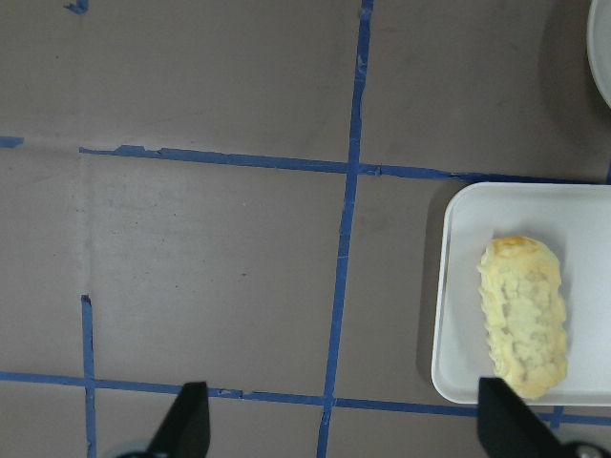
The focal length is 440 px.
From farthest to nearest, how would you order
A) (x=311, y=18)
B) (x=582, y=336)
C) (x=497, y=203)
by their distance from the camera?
(x=582, y=336) → (x=497, y=203) → (x=311, y=18)

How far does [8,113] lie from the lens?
39.7cm

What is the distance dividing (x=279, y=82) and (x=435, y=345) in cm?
28.8

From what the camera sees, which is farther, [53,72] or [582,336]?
[582,336]

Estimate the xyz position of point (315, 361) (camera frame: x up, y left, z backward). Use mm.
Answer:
(-132, -8, -445)

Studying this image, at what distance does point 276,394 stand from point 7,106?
1.219 ft

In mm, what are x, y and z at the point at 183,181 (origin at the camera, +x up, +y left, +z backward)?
(44, 114, -409)

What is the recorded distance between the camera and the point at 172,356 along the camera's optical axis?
44.6 cm

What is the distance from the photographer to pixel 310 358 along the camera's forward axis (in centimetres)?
44.5

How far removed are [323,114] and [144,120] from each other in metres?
0.160

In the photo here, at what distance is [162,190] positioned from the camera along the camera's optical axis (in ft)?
1.347

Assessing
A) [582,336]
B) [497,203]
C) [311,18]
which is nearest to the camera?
[311,18]

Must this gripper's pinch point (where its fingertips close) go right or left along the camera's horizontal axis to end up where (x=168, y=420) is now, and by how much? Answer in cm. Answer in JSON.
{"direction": "left", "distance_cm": 4.9}

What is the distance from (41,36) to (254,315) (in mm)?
314

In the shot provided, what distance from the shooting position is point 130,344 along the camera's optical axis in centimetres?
44.4

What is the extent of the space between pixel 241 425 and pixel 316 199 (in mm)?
249

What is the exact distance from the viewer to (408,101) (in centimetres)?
39.1

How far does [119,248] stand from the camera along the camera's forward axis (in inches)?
16.65

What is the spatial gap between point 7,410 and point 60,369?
8.0 cm

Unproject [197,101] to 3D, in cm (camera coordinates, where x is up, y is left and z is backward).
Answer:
(11.3, 9.8, -39.4)

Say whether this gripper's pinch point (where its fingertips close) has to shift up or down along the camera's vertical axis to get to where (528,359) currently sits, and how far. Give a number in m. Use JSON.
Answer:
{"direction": "down", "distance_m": 0.058}

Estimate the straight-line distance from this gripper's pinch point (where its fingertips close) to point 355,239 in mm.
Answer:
265

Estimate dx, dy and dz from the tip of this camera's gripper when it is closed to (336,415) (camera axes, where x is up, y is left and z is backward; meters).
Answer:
(-0.135, -0.018, -0.297)

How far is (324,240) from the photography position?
419 millimetres

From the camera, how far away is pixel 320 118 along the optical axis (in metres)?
0.395

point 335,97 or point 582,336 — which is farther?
point 582,336
